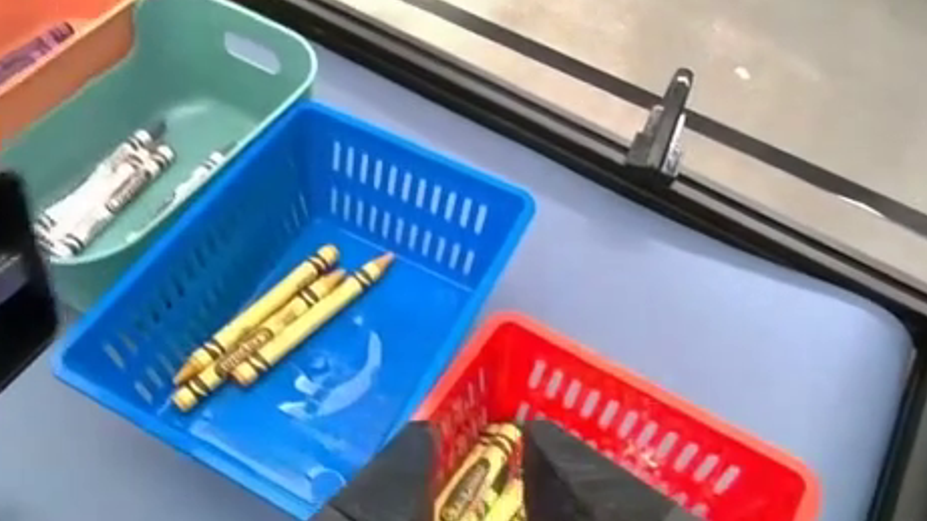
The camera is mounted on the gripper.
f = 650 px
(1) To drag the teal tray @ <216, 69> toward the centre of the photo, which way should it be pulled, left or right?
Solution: right
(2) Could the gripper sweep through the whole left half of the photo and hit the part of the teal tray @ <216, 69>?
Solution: yes
